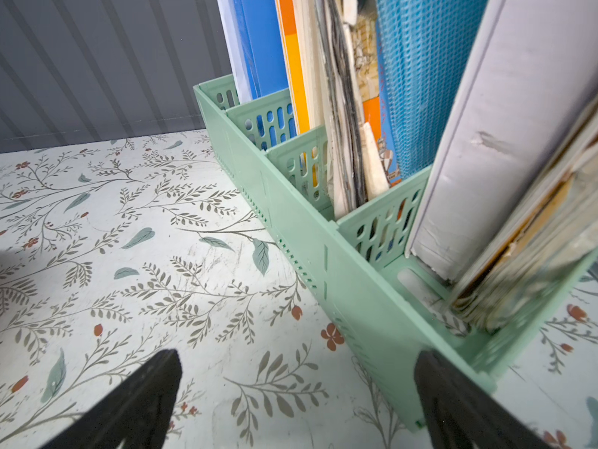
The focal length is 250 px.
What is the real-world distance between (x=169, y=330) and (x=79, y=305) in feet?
0.30

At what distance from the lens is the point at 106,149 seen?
0.39 m

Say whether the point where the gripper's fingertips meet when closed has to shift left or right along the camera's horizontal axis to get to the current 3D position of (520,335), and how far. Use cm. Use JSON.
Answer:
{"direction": "right", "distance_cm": 8.2}

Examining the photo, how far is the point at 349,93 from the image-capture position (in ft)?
0.47

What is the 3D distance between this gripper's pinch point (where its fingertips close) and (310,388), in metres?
0.09

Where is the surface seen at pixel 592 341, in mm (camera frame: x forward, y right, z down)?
(172, 203, 75)

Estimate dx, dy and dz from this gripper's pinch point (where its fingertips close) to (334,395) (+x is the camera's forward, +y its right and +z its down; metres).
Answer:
(0.067, 0.021, 0.053)

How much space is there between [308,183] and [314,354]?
0.422 ft

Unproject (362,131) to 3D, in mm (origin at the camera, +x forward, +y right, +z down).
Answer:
(152, 38, -52)

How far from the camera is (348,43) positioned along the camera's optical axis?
0.13m

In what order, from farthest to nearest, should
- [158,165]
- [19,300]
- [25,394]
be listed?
[158,165]
[19,300]
[25,394]

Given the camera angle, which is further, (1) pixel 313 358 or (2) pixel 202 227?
(2) pixel 202 227

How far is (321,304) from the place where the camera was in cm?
20.0

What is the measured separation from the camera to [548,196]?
0.350ft

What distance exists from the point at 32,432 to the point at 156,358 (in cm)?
15.8

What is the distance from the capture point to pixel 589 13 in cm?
8.5

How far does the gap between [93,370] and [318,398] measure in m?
0.16

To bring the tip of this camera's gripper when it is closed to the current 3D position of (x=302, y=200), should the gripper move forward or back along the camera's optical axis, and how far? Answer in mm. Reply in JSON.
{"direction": "forward", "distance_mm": 49}

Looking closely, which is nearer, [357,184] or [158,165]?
[357,184]

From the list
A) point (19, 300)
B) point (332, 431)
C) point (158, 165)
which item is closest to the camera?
point (332, 431)

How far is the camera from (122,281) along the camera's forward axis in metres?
0.23

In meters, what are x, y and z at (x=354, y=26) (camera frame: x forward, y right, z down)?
(0.132, 0.029, -0.098)

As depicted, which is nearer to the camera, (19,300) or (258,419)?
(258,419)

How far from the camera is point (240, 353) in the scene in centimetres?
18.3

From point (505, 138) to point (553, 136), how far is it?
0.057 ft

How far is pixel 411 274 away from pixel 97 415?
205 millimetres

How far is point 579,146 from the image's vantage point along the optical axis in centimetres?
9.1
